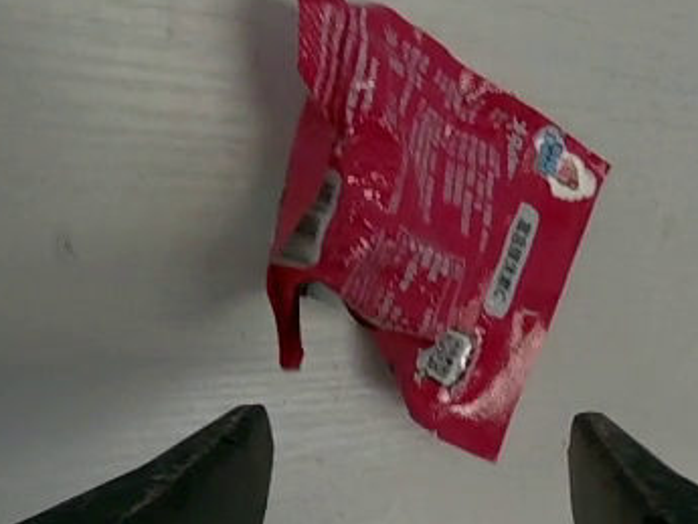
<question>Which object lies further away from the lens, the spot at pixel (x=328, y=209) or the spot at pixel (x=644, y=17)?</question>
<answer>spot at pixel (x=644, y=17)</answer>
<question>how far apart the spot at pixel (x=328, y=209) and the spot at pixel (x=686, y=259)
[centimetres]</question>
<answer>13.4</answer>
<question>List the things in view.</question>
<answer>A crumpled red wrapper, a pale surface and two dark gripper fingers are in view.</answer>
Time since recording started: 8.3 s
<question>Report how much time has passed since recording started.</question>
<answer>8.3 s have passed since recording started.</answer>
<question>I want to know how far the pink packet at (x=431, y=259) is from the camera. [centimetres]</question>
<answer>17.7</answer>
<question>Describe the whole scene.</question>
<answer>A crumpled, torn red wrapper with pale printed text lies on a whitish surface with a faint grain. Two dark gripper fingers reach in from the bottom corners, and soft shadows fall across the left side.</answer>
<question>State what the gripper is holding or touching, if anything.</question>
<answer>Nothing.</answer>
